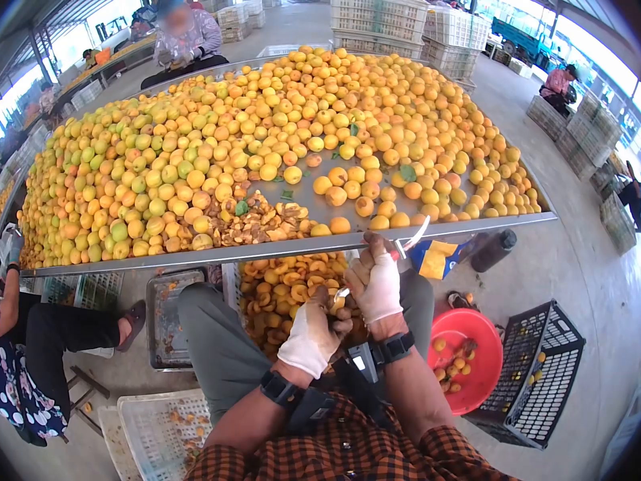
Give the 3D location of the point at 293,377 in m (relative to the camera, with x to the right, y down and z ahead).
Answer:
(-0.033, 0.177, 0.282)

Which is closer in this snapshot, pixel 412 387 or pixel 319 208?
pixel 412 387

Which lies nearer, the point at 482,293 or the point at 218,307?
the point at 218,307

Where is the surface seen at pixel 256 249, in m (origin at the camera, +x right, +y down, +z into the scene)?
(-0.116, 0.016, 0.437)

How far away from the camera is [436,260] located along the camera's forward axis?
33.65 inches

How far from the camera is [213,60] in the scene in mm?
1124

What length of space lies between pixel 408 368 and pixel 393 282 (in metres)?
0.128

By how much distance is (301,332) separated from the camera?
0.308m

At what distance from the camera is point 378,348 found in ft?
1.076

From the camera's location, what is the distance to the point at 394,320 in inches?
12.89

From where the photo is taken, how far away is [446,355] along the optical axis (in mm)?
778

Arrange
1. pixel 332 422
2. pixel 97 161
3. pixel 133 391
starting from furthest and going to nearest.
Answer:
pixel 133 391
pixel 97 161
pixel 332 422

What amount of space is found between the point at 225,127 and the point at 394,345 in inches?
26.41

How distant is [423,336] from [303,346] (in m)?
0.268

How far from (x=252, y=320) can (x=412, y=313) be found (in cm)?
42.5

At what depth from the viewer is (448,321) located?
2.611 feet

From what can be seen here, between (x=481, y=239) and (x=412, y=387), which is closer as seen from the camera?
(x=412, y=387)

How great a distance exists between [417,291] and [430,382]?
20.7cm

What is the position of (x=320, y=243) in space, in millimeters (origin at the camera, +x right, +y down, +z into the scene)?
(0, 5, 439)

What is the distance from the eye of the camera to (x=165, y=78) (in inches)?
46.99

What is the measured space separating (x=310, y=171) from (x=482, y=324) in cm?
81.6

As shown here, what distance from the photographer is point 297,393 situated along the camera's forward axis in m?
0.271

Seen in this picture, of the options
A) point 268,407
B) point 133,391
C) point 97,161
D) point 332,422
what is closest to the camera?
point 268,407
